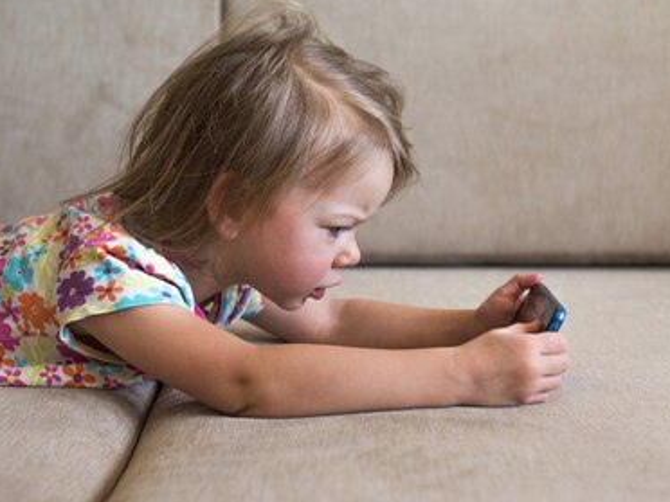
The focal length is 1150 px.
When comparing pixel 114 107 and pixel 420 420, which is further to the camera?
pixel 114 107

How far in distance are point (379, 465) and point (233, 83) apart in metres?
0.45

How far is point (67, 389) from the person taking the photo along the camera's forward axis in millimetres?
1176

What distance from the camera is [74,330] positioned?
3.84 feet

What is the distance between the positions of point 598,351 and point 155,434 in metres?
0.50

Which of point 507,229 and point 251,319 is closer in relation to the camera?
point 251,319

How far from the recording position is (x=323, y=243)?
1.17 metres

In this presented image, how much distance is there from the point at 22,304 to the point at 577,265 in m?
0.89

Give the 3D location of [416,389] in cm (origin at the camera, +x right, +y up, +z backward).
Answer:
(8, -13, -106)

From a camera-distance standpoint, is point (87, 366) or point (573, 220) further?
point (573, 220)

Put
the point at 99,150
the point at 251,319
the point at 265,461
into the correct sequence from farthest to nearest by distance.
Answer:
the point at 99,150, the point at 251,319, the point at 265,461

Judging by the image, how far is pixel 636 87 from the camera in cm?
173

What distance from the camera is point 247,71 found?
117 cm

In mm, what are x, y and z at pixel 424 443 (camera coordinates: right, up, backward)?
(74, -160, -959)

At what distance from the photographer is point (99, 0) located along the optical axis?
170cm

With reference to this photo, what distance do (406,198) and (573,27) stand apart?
1.20ft

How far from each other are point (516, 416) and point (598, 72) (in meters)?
0.84

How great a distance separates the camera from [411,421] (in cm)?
102

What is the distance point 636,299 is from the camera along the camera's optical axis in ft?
5.03

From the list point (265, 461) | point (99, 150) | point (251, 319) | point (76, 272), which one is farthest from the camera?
point (99, 150)

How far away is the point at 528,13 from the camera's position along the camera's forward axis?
68.1 inches

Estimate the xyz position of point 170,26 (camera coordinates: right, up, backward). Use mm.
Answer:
(-247, 337, -1706)

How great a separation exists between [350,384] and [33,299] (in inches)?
15.2
